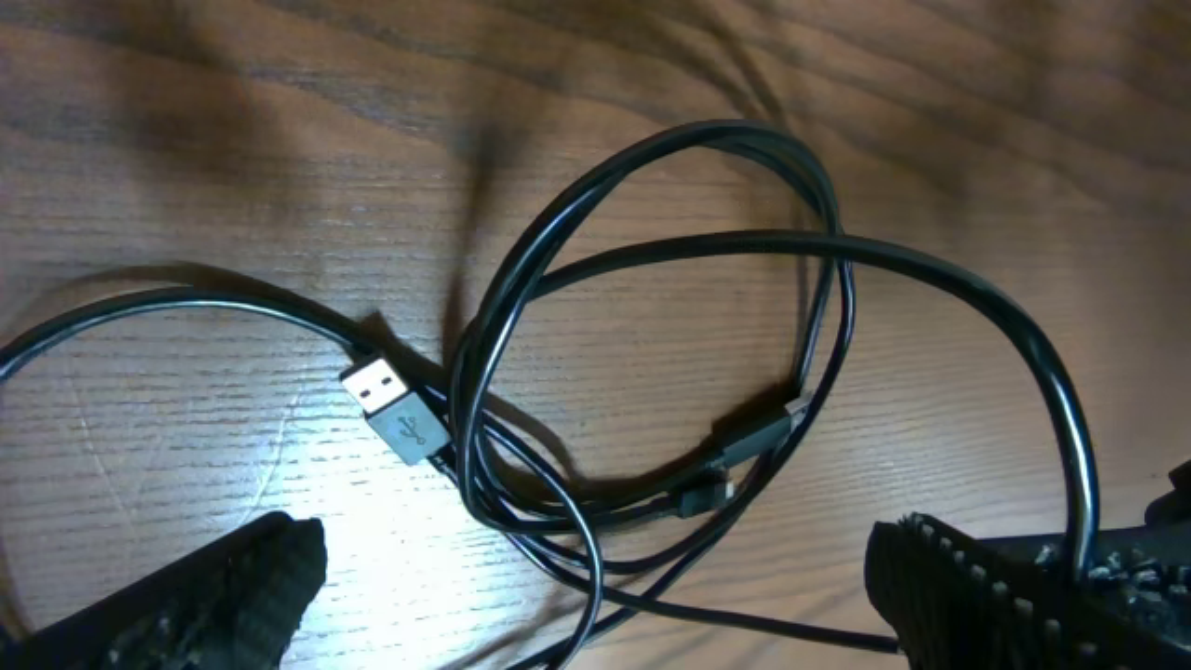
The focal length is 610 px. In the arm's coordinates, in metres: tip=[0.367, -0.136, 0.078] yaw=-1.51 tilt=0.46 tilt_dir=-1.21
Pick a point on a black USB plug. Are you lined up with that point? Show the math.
Black USB plug: at (399, 415)
Spot straight below the gripper: (493, 404)
Offset right in the picture ≈ -0.021 m
Offset up in the picture ≈ -0.008 m
Picture right, in the arm's axes = (cos(yaw), sin(yaw)) = (cos(-1.51), sin(-1.51)) = (0.061, -0.998)
Picture up, in the arm's axes = (-sin(yaw), cos(yaw)) = (0.998, 0.061)
Move = offset right · picture right + offset up · picture up = -0.021 · (0.061, -0.998) + (-0.008) · (0.998, 0.061) = (-0.009, 0.020) m
Goal = tip + move = (0.367, -0.136) + (-0.009, 0.020) = (0.358, -0.116) m
Distance to move = √((-0.009)² + 0.020²) = 0.022 m
Lined up (within 0.02 m)? 0.022 ≥ 0.02, so no
